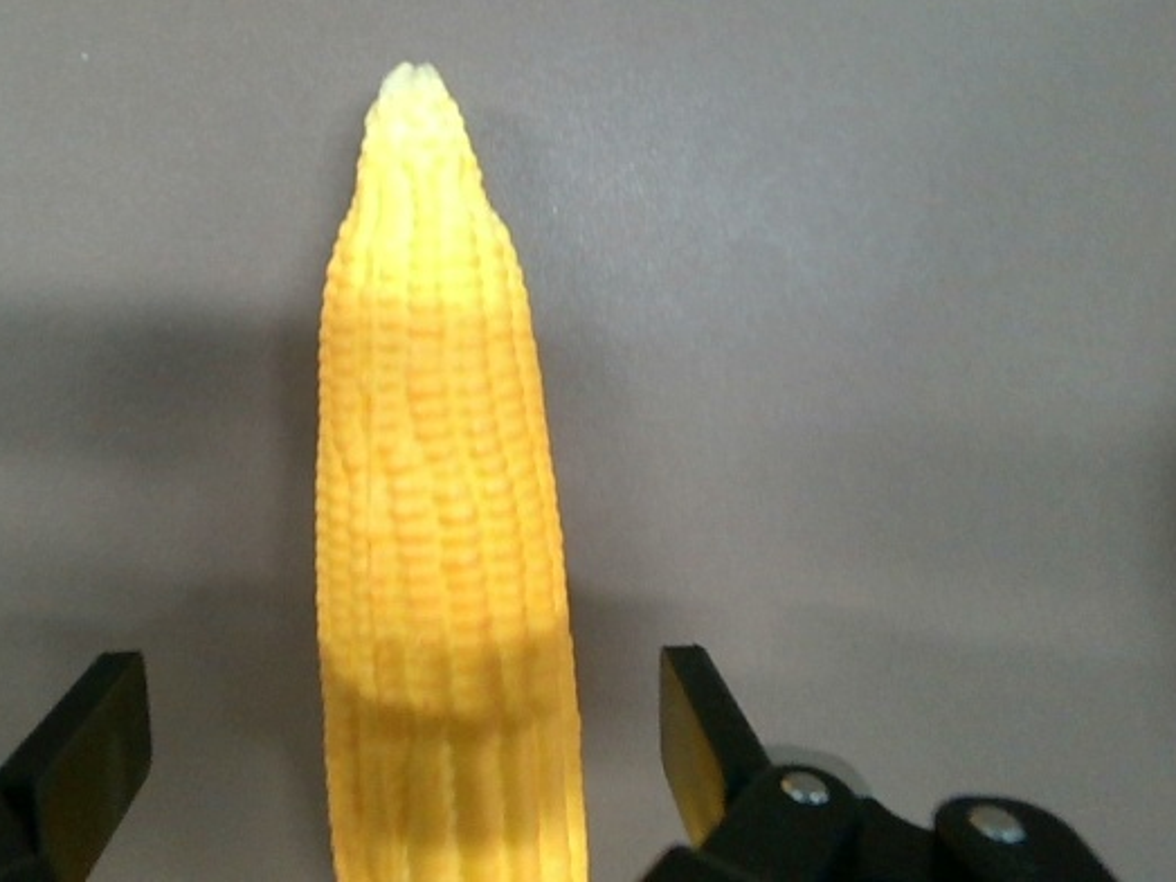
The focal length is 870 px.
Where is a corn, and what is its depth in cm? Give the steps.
Pixel: (446, 646)
Opposite edges: (317, 482), (552, 469)
Size in the image = √((552 − 317)² + (482 − 469)²) = 235 px
Physical size ≈ 4.3 cm
Depth = focal length × physical size / size in the image = 870 × 4.3 / 235 = 15.9 cm
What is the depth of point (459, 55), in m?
0.185
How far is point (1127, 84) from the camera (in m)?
0.190
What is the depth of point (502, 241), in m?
0.160
